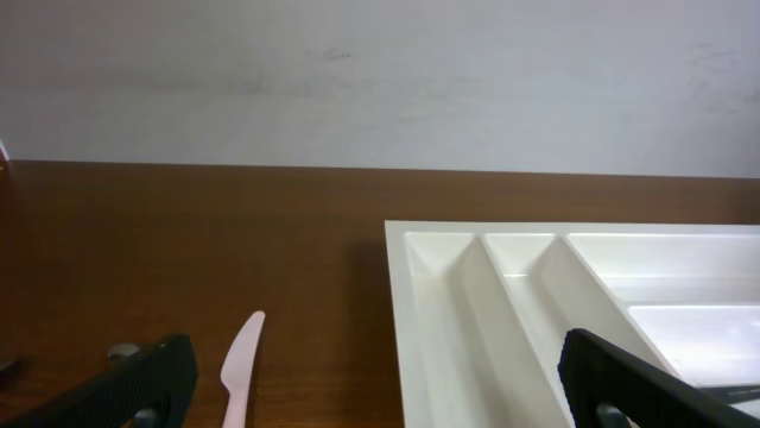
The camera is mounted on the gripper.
how far do I still have to push forward to be even with the knife located at column 241, row 354
In centimeters, please. 14.3 cm
Where is the knife located at column 241, row 354 left-right relative to the gripper fingers, and how far, in centimeters? Left: 10.5 cm
